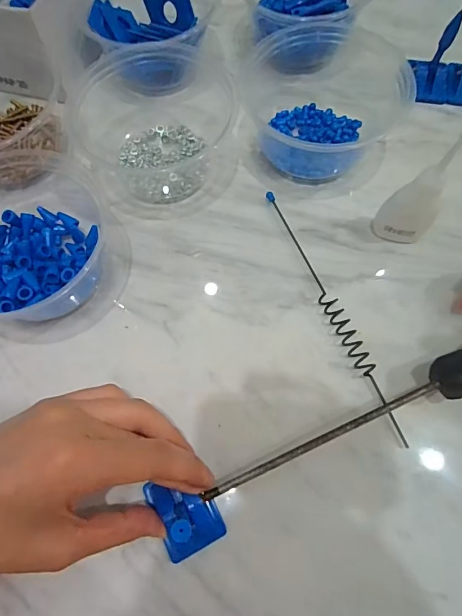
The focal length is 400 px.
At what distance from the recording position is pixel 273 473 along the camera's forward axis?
0.237 m

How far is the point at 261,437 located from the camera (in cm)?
24.7

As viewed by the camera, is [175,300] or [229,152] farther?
[229,152]

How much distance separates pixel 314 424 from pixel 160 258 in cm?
15.5

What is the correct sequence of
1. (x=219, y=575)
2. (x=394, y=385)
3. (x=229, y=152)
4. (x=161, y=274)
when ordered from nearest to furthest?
(x=219, y=575), (x=394, y=385), (x=161, y=274), (x=229, y=152)

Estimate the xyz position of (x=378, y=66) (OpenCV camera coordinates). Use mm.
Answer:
(131, -215, 357)

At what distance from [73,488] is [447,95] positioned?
1.288 feet

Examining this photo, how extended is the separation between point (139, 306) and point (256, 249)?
0.095 meters

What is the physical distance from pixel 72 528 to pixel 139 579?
65mm

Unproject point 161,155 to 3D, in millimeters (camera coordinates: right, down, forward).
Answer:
(-57, -123, 317)

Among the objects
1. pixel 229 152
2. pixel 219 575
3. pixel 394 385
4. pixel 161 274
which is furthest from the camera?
pixel 229 152

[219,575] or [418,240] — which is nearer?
[219,575]

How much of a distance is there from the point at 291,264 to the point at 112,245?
134 millimetres

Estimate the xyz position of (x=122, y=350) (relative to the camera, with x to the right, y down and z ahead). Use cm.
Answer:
(-7.4, 2.9, 26.6)

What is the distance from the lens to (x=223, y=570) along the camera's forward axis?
0.225 m

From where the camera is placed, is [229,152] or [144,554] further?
[229,152]

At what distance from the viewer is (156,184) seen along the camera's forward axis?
0.998 feet

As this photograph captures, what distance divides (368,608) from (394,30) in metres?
0.444

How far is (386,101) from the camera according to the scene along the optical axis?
1.133ft

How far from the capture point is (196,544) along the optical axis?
22.2 centimetres

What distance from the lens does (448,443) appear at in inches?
9.81

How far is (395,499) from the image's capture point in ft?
0.776

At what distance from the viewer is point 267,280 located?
0.933 feet
